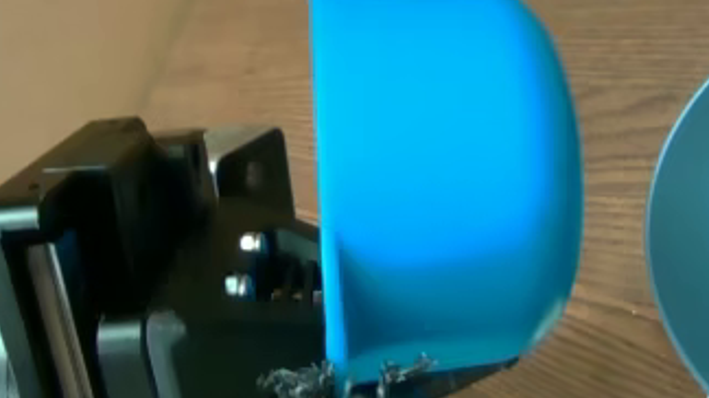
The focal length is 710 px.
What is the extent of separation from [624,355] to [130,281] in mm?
284

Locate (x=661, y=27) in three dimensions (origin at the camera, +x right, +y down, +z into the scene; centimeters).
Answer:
(18.0, -10.0, 40.3)

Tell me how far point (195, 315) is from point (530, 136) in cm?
6.9

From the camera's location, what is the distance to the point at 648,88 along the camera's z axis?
1.302 ft

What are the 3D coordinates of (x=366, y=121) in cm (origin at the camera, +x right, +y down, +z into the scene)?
(0.2, -1.1, 10.3)

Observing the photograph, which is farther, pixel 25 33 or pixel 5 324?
pixel 25 33

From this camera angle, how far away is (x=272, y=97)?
2.204ft

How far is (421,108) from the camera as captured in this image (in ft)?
0.342

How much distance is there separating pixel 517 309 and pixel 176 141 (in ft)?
0.326

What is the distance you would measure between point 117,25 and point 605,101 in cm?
62.5

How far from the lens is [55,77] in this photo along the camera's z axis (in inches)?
31.93

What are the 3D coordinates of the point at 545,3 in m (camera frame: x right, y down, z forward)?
(0.130, -0.133, 0.471)

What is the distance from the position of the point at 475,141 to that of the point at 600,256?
0.306 meters

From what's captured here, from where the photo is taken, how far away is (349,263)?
0.102m

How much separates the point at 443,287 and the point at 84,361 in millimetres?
72

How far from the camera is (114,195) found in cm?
14.6

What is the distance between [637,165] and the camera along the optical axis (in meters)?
0.386

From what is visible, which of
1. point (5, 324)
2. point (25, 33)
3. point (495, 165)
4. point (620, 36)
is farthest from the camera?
point (25, 33)

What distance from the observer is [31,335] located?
13.1 cm

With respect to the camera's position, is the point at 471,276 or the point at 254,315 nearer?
the point at 471,276

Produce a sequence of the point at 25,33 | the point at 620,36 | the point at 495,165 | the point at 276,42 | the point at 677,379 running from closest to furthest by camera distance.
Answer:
the point at 495,165 → the point at 677,379 → the point at 620,36 → the point at 276,42 → the point at 25,33

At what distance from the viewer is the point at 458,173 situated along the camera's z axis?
0.340 ft

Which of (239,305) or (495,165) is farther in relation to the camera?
(239,305)
